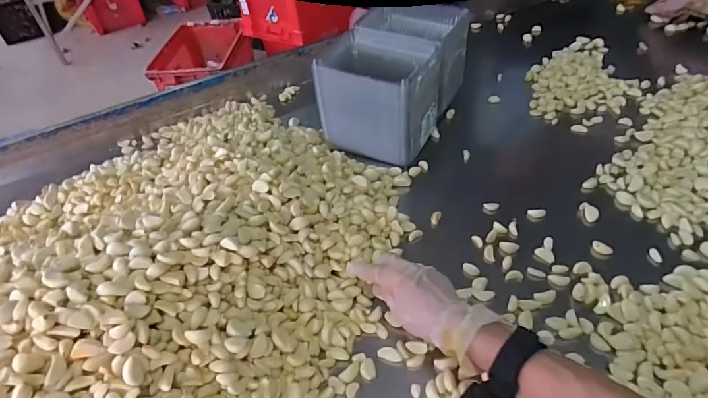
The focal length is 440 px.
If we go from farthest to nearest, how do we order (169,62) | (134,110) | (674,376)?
(169,62) > (134,110) > (674,376)

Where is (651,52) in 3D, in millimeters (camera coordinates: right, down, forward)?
(744, -367, 1100)

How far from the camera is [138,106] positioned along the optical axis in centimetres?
86.4

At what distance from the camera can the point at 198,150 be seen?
27.42 inches

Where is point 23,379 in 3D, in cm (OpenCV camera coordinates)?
(-29.4, 16.0, 39.1)

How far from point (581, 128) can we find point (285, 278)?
1.967 feet

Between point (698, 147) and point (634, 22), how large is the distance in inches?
23.06

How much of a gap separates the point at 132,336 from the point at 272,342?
145 millimetres

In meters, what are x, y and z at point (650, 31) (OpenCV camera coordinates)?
(0.745, -0.421, 1.103)

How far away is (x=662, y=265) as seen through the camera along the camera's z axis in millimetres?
579

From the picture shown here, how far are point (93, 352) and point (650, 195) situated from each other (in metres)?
0.754

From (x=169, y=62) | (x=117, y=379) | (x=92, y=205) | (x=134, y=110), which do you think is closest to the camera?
(x=117, y=379)

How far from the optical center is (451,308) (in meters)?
0.442

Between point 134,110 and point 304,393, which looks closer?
point 304,393

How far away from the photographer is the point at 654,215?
0.639 metres

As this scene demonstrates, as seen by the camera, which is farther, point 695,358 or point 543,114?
point 543,114

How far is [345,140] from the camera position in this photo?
2.513 feet

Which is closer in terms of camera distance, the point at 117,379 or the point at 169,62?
the point at 117,379

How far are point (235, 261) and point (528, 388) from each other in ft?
1.085

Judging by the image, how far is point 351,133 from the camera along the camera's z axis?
75.7 centimetres

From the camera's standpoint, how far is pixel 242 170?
0.640m

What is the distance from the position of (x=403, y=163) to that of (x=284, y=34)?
1.814m

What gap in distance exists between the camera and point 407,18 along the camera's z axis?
84.5 centimetres
